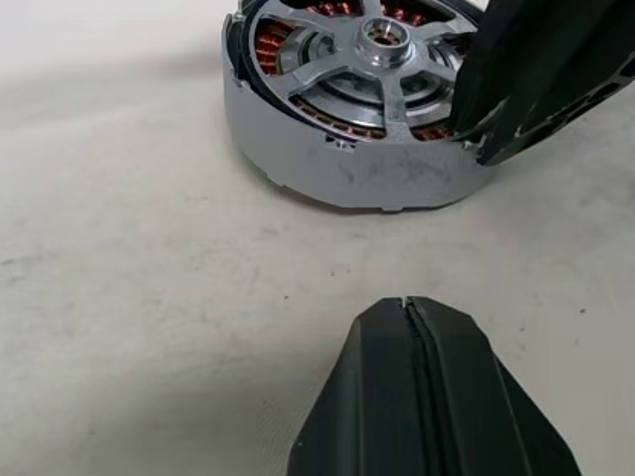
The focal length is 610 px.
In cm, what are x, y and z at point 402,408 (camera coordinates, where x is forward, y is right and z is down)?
(6.4, 0.9, 1.8)

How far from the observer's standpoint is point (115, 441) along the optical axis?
0.122m

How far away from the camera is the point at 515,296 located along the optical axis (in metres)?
0.148

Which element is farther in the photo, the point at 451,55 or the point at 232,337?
the point at 451,55

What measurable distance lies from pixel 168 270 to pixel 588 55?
115 mm

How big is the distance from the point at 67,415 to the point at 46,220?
0.068 metres

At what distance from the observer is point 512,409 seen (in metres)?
0.065

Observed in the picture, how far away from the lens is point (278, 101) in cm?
16.6

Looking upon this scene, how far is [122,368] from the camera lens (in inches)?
5.33

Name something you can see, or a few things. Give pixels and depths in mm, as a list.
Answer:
- small electric motor housing [347,104]: 171 mm

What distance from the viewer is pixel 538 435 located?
2.48 inches

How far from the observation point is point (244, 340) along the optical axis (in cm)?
14.0

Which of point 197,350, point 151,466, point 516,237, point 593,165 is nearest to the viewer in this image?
point 151,466

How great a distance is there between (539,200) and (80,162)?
141 mm

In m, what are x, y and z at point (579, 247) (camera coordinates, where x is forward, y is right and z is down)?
(0.160, 0.071, 0.003)

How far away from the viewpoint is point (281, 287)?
15.3 cm

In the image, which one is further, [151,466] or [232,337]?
[232,337]

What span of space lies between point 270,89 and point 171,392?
85 millimetres
